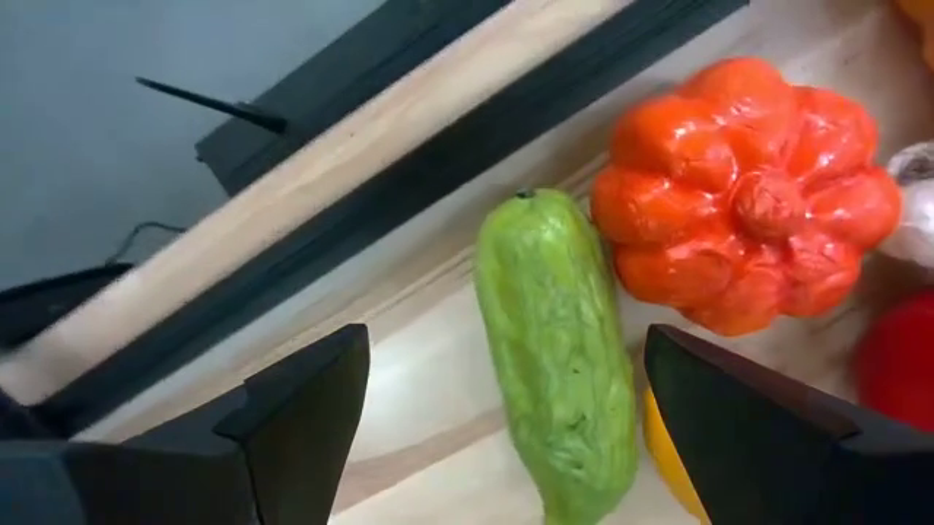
how far should the hand go to the side and up or down to be in front of the orange pumpkin at x=745, y=199
Give it in meters.
0.060 m right; 0.031 m up

Would the gripper have to move left or right to meet the green cucumber at x=546, y=296?
right

Would you say the red pepper at x=896, y=344 is left or right of the gripper?
right

Along the gripper's pointing direction, how far is the fingertip plane from the green cucumber at x=546, y=296? Give it in meters.
0.033 m

